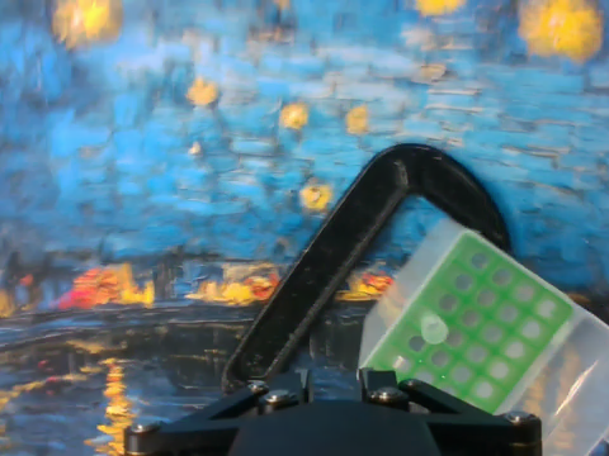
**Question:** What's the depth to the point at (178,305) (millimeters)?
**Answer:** 524 mm.

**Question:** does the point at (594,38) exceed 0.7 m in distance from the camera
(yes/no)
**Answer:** No.

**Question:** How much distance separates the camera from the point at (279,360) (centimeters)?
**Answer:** 51.1 cm.

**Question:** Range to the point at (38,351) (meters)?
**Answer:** 0.543 m.

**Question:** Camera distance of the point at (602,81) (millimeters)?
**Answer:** 459 mm.

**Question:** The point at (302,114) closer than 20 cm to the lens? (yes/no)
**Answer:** No.

